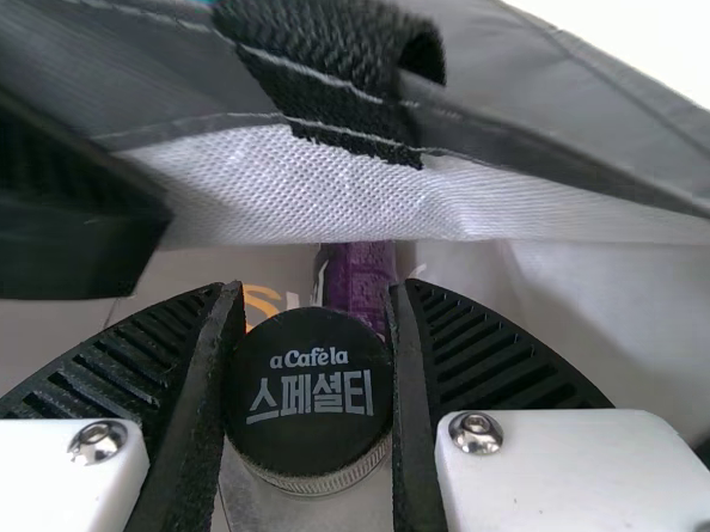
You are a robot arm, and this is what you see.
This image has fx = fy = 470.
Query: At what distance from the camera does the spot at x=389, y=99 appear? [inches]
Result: 3.2 inches
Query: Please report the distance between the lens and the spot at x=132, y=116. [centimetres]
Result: 8.9 centimetres
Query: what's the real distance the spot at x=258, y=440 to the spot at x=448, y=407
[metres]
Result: 0.043 metres
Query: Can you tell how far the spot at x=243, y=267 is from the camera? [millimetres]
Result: 385 millimetres
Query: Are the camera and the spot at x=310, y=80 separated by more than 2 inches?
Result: Yes
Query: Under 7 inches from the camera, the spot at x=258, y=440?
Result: Yes
